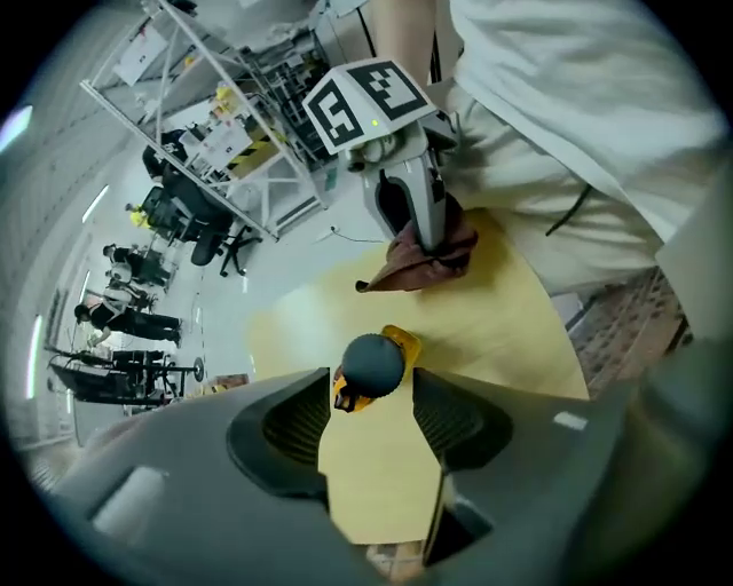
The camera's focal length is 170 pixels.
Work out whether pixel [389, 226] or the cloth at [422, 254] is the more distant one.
Pixel [389, 226].
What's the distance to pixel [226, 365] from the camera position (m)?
1.306 m.
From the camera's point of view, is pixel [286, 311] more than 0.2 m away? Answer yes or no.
Yes.
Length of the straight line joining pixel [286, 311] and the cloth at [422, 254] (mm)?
309 mm.
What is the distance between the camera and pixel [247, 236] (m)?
1.709 m.
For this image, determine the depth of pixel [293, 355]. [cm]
31.8 cm.
